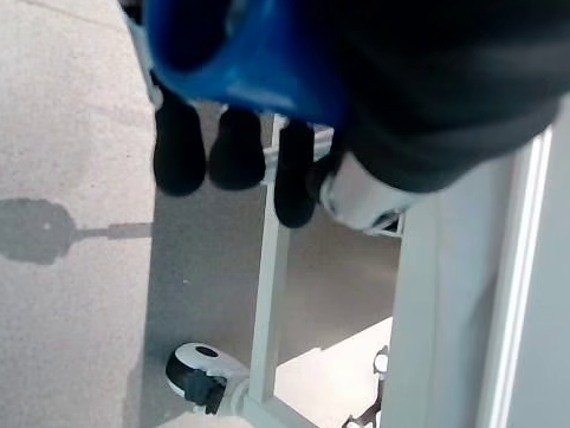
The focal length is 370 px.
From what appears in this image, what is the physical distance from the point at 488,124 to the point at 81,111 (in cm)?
55.9

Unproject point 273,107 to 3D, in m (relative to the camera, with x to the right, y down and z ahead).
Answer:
(-0.003, -0.023, 0.081)

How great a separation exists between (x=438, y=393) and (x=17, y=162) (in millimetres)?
520

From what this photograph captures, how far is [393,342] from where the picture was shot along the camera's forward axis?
0.889ft

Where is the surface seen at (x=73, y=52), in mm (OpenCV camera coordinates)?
(-282, -215, 503)

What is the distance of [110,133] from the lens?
0.537 meters

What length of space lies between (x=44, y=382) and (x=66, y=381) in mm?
28

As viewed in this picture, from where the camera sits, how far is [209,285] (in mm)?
656

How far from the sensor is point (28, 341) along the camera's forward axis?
47.5cm

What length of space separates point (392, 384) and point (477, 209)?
14.1 cm

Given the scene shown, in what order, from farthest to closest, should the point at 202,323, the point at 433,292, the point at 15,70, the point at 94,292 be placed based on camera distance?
the point at 202,323
the point at 94,292
the point at 15,70
the point at 433,292

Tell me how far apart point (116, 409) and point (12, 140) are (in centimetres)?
41.2

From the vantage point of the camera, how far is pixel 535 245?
212mm

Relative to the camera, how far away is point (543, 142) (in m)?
0.209

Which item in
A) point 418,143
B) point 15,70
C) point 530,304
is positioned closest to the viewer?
point 418,143

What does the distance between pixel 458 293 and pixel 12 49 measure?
0.554 metres

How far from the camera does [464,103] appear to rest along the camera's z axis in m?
0.060

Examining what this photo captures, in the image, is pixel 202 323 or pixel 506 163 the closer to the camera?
pixel 506 163

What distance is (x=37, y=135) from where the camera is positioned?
1.565ft

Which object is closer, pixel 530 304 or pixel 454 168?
pixel 454 168

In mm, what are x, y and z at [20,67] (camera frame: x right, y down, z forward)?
(-326, -180, 463)

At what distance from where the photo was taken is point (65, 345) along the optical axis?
505 millimetres

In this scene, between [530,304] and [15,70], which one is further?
[15,70]
